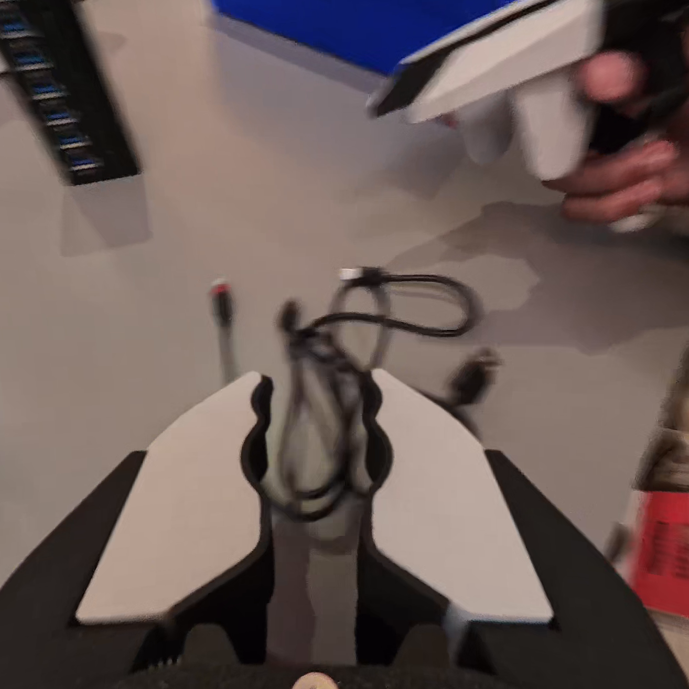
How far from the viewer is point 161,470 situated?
8.3cm

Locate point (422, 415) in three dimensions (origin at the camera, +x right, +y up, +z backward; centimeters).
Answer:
(1.9, -1.9, -10.4)

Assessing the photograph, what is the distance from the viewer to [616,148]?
8.73 inches

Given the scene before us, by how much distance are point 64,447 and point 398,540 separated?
18.0cm

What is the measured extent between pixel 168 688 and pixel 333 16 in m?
0.45

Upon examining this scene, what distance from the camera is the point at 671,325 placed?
0.24m

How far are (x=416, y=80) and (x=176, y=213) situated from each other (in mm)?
157

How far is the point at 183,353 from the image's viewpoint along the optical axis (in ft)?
0.71

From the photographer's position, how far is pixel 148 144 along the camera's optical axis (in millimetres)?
318

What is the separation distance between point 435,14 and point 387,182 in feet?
0.42

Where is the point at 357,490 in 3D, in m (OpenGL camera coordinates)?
(0.005, -0.066, -0.179)

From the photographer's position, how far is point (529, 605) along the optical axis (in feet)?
0.19

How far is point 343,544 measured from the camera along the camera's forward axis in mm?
165

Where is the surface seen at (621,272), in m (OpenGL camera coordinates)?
(0.160, 0.038, -0.265)

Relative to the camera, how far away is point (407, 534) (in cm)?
7.0

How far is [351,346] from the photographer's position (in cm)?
22.5
